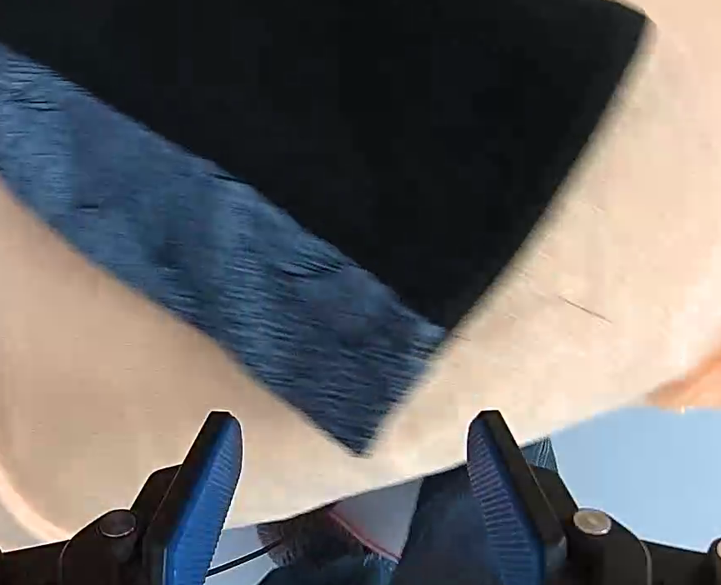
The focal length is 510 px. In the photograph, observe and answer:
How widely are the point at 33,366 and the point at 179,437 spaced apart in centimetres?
9.2

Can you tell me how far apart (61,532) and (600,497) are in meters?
0.725

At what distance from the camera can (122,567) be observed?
0.213 ft

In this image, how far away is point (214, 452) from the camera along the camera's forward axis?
100 millimetres

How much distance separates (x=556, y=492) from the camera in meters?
0.085

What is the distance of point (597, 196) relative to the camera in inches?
7.02

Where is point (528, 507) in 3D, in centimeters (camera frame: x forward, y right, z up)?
(8.1, 2.9, -3.8)

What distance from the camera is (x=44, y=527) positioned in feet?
0.799

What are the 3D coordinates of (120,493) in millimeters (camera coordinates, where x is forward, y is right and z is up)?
(223, -120, -101)

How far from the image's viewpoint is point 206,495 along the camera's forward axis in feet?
0.301

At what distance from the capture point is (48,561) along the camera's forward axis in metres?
0.067

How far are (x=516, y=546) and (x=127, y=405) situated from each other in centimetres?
19.2

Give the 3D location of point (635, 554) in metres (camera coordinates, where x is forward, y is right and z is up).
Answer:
(0.063, 0.043, -0.040)

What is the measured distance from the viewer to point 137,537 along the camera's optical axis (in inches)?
2.85

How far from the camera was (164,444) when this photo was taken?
0.215m
